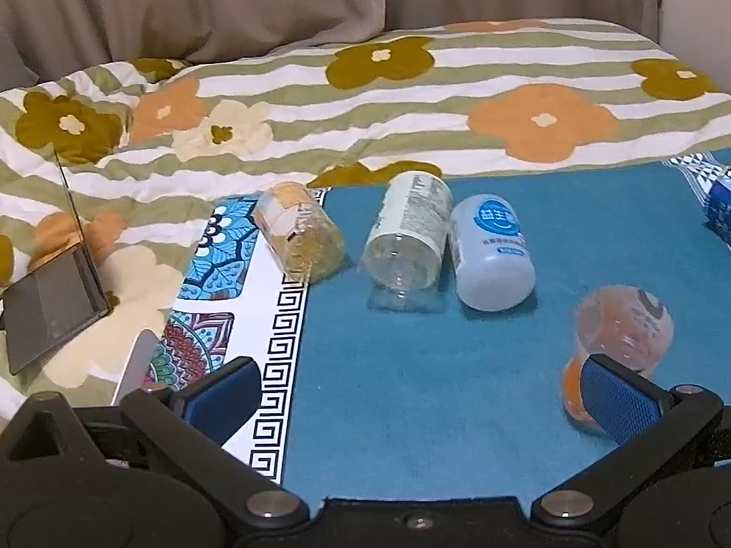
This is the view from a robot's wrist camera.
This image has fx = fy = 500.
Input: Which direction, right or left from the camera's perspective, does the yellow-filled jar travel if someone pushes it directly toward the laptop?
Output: Left
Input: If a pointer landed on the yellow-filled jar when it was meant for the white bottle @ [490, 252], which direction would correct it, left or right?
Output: Right
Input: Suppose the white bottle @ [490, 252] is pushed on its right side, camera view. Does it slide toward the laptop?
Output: Yes
